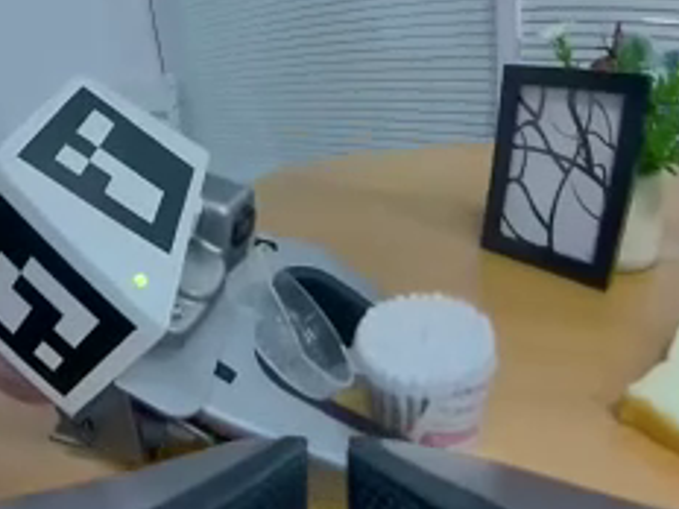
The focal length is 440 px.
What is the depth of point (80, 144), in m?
0.124
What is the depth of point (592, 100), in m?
0.283
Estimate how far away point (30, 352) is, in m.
0.122
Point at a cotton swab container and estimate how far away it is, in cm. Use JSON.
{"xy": [425, 349], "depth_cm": 16.5}
